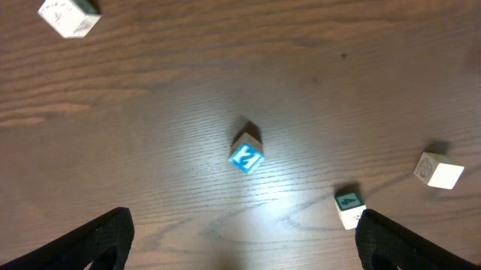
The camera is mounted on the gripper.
How far in the gripper's pointing direction does the blue-faced block located at 246,158 lie beyond the fingertips?
1) 0.159 metres
2) 0.089 metres
1) 0.159 metres
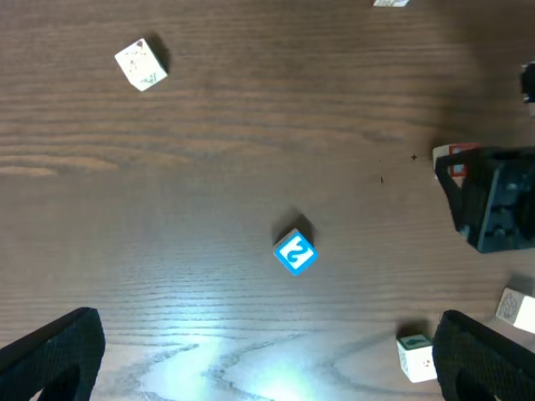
How far in the gripper's pointing direction does the white block located at 144,71 lie beyond the fingertips?
1) 0.433 metres
2) 0.165 metres
3) 0.267 metres
3) 0.267 metres
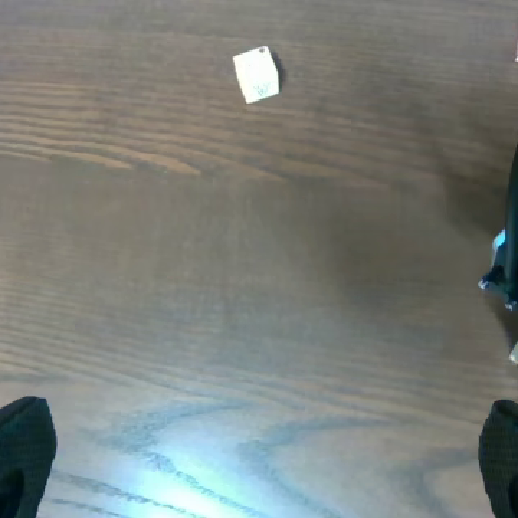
How far in the gripper's pointing direction does the white block located at 253,64 lie beyond the fingertips?
1) 0.729 metres
2) 1.513 metres
3) 0.169 metres
4) 0.351 metres
4) 0.351 metres
